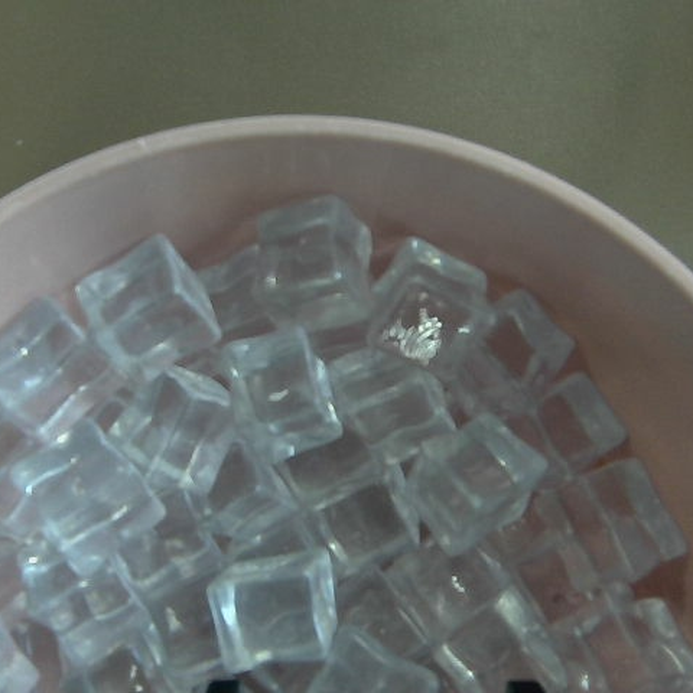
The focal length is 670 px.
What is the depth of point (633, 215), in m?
0.218
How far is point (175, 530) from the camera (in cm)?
15.9
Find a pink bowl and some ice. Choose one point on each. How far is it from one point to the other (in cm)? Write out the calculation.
Pink bowl: pixel (680, 368), depth ≈ 13.1 cm
Ice: pixel (145, 303), depth ≈ 15.0 cm
Gap across the image ≈ 11.1 cm
Depth gap = 15.0 - 13.1 = 1.9 cm
Straight-line distance = sqrt(gap across the image^2 + depth gap^2) = sqrt(11.1^2 + 1.9^2) = 11.3 cm
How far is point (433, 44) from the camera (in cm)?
22.4
